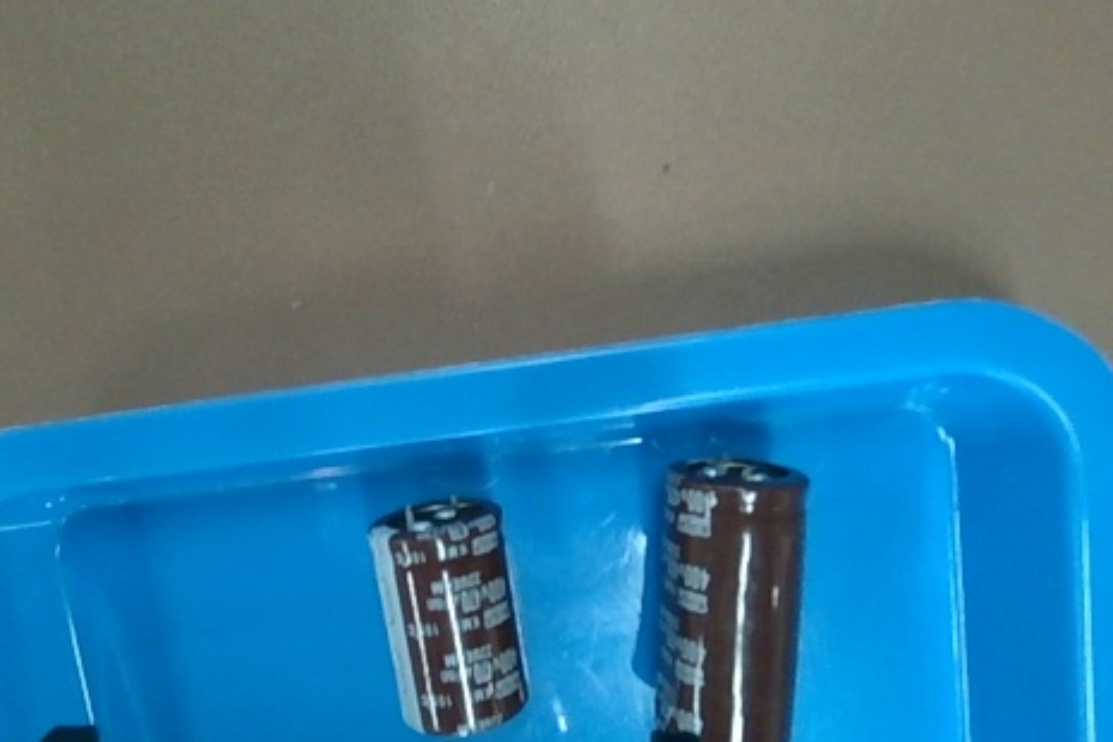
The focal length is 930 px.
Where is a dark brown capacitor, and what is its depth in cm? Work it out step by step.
Location: (439, 551)
Edge pixels: (387, 628), (512, 607)
Apparent size = sqrt((512 - 387)^2 + (628 - 607)^2) = 127 px
Physical size: about 2.7 cm
Depth = focal length * physical size / apparent size = 930 * 2.7 / 127 = 19.8 cm
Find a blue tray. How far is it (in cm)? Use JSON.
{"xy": [151, 575], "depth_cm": 23.2}
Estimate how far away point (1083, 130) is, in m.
0.200
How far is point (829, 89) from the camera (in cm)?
20.3
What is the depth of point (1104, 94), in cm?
19.9
